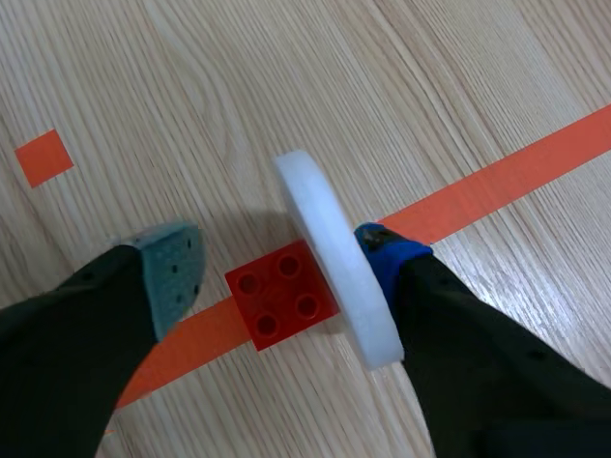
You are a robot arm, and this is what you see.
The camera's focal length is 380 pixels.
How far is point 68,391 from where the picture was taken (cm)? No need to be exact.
9 cm

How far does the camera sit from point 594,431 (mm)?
50 mm

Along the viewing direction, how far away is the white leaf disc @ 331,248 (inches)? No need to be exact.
3 in

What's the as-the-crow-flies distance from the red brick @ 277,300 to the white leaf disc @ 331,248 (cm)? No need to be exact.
7 cm

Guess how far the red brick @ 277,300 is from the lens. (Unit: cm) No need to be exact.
14 cm

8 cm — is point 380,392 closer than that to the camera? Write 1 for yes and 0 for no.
0

